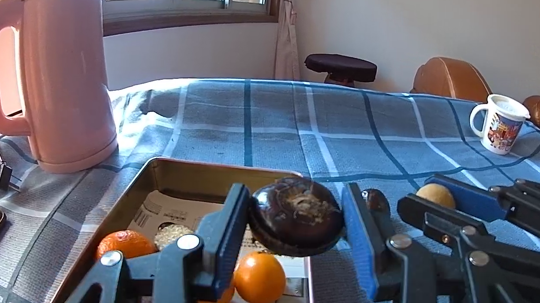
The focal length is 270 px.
Question: what is distance of the metal tin tray to the camera
Answer: The metal tin tray is at a depth of 23.9cm.

Question: how far the dark purple round fruit near column 298, row 224 from the pink electric kettle near column 65, row 76
Answer: The dark purple round fruit and the pink electric kettle are 31.3cm apart.

Question: Grasp planning: width of the dark purple round fruit?
Answer: For the dark purple round fruit, the width is 3.9cm.

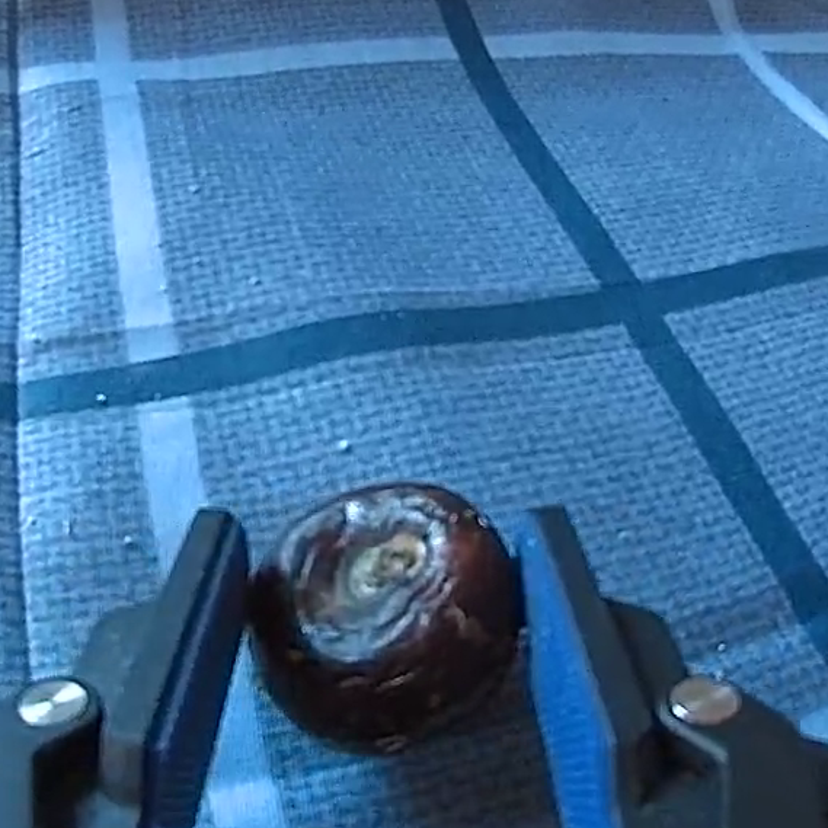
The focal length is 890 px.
Question: what is distance of the dark brown round fruit to the camera
Answer: The dark brown round fruit is at a depth of 10.9cm.

Question: Grasp planning: width of the dark brown round fruit?
Answer: For the dark brown round fruit, the width is 3.8cm.

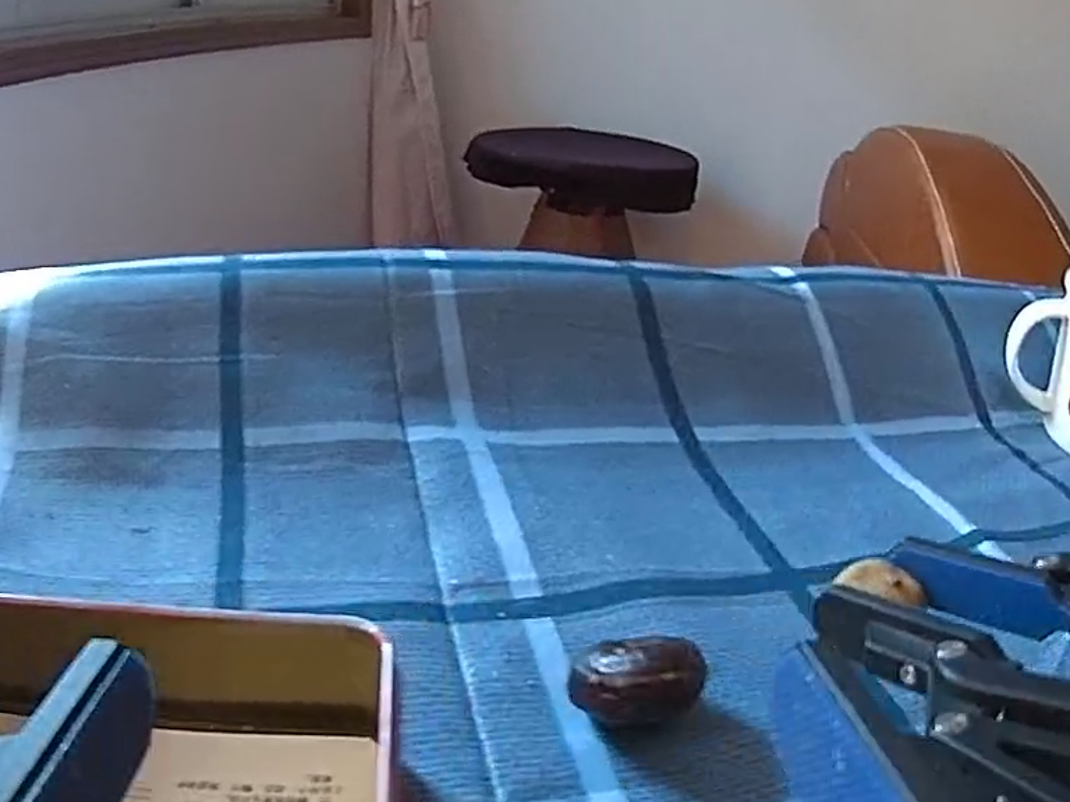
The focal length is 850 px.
Question: what is distance of the dark brown fruit near column 638, row 681 to the camera
Answer: The dark brown fruit near column 638, row 681 is at a depth of 23.0cm.

Question: Grasp planning: width of the dark brown fruit near column 638, row 681?
Answer: For the dark brown fruit near column 638, row 681, the width is 4.1cm.

